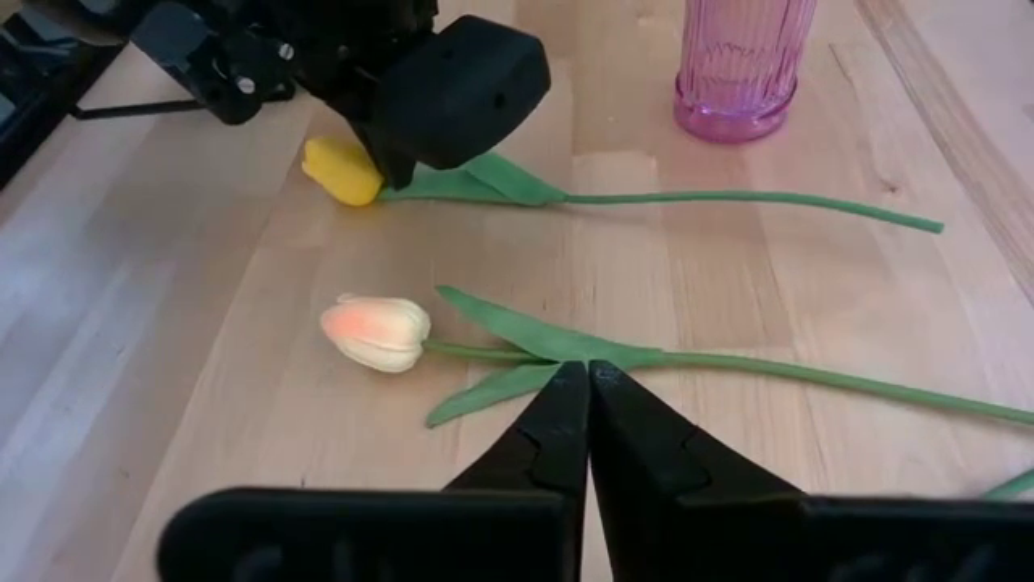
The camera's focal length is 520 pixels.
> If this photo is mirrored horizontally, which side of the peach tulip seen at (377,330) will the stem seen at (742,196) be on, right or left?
Left
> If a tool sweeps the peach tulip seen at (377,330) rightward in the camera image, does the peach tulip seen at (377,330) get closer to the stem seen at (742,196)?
Yes
